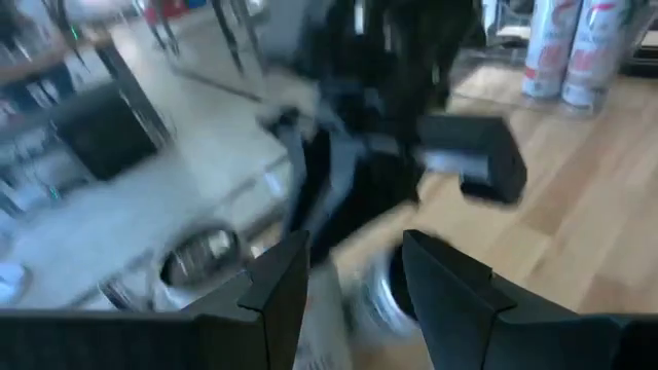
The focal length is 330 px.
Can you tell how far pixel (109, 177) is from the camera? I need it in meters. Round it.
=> Close to 2.40 m.
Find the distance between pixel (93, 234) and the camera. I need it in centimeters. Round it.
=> Around 202 cm.
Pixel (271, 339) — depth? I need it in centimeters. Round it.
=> Maybe 6 cm.
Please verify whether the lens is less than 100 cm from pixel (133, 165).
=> No
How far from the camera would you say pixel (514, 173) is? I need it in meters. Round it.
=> Maybe 0.14 m.
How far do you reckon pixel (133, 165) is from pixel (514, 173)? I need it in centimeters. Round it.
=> That's roughly 285 cm.
